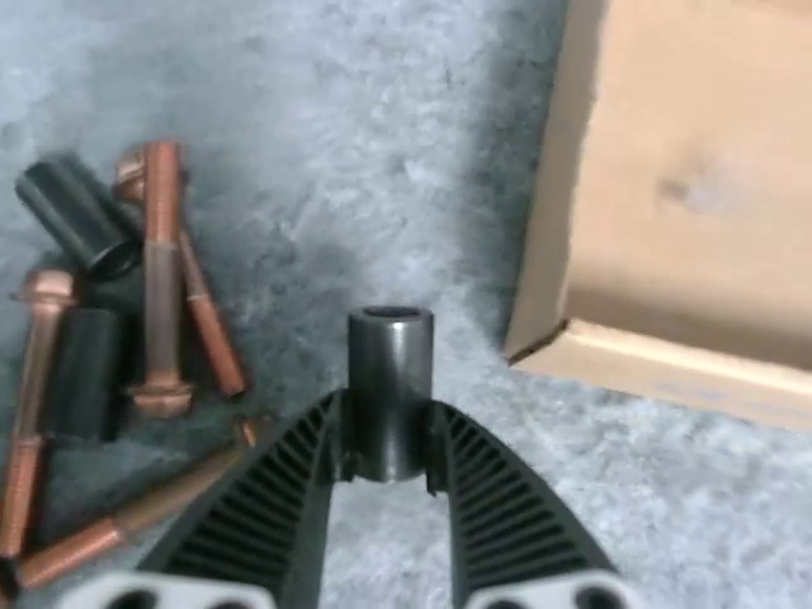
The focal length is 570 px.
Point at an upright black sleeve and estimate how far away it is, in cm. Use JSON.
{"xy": [388, 368], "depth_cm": 12.2}
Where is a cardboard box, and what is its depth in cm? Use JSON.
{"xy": [685, 190], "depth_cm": 18.3}
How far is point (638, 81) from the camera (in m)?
0.191
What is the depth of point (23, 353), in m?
0.159
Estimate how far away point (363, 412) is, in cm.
12.5
